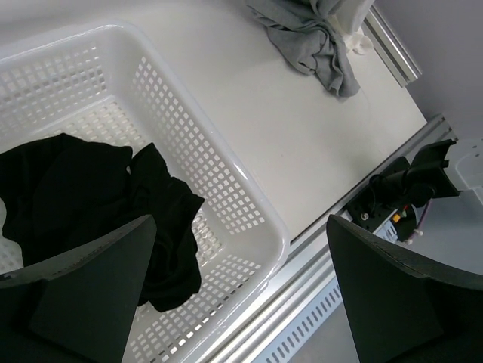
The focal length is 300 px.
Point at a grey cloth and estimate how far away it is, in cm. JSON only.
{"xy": [306, 39], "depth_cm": 53.3}
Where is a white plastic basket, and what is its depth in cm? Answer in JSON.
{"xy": [93, 82], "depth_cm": 37.5}
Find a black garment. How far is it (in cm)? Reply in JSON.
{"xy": [69, 190], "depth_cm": 30.8}
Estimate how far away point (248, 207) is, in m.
0.366
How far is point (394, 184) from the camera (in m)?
0.511
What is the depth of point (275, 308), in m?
0.438
